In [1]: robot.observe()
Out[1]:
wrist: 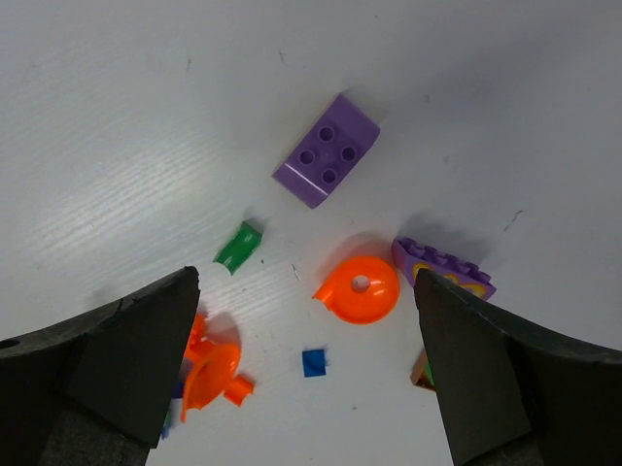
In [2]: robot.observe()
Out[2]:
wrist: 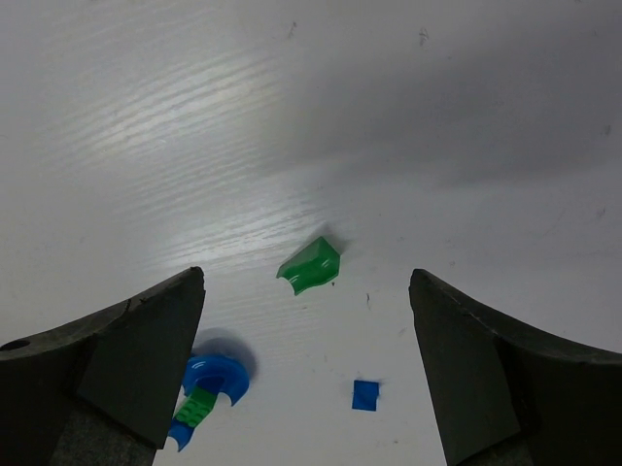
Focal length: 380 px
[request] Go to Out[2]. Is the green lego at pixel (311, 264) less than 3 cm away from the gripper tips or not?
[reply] no
